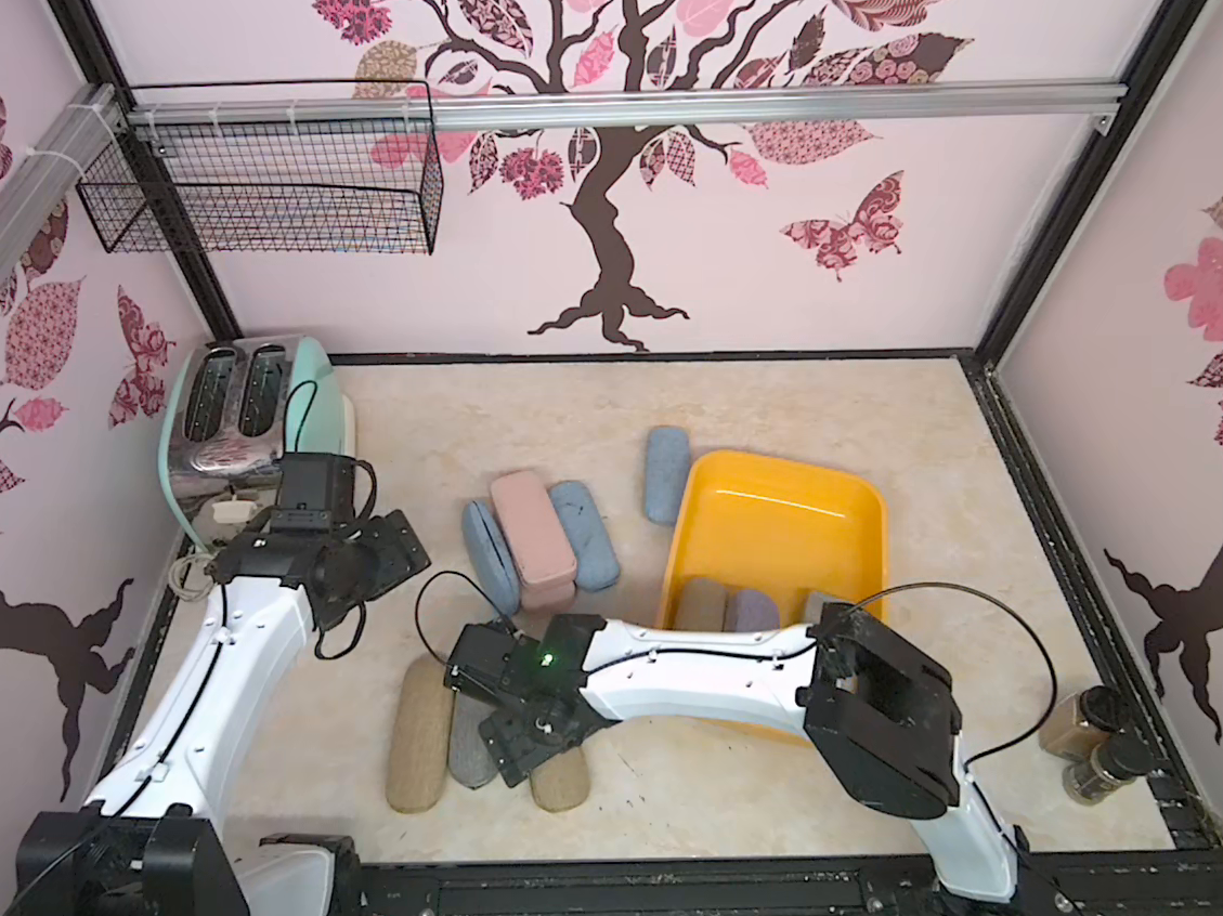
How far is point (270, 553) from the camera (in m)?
0.58
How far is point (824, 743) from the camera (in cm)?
47.7
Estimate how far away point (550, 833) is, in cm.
80.6
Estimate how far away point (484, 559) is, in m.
0.95
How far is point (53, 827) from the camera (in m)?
0.40
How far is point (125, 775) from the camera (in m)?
0.43
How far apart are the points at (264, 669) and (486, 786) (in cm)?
39.1
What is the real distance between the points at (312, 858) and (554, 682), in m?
0.25
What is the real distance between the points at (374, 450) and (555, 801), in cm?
55.2
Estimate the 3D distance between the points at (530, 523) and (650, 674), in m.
0.43
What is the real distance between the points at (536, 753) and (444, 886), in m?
0.18
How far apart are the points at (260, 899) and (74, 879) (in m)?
0.14
